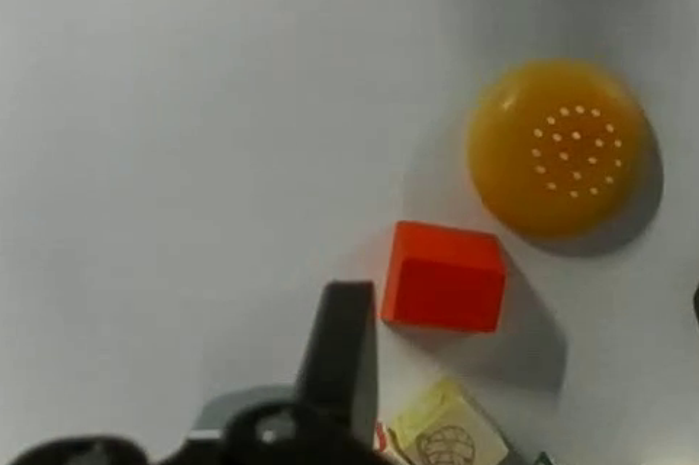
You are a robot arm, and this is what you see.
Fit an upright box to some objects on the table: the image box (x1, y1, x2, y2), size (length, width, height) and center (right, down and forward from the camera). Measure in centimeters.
- orange round object: [467, 59, 653, 238], [6.8, 6.3, 1.7], [7.9, -3.2, 39.6] cm

